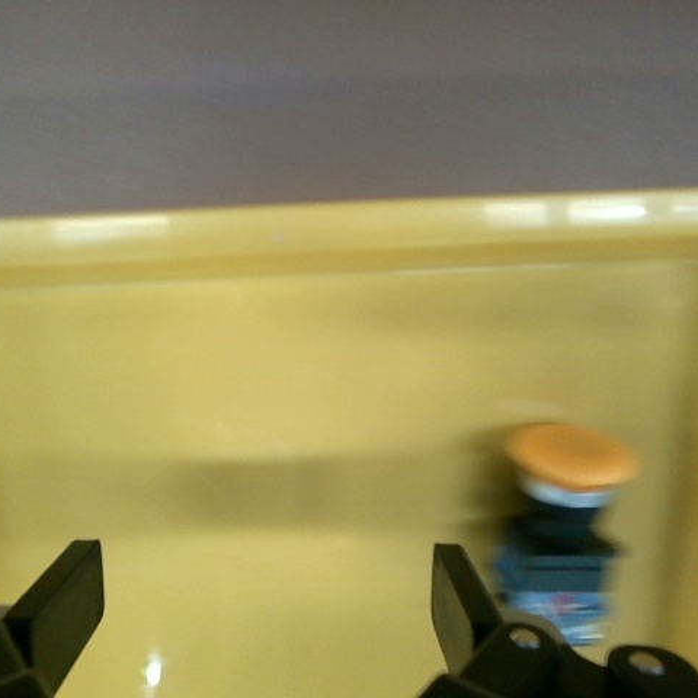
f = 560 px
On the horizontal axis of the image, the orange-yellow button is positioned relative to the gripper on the right.
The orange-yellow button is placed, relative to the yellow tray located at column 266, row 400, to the right in this shot.
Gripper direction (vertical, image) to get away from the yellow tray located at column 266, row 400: down.
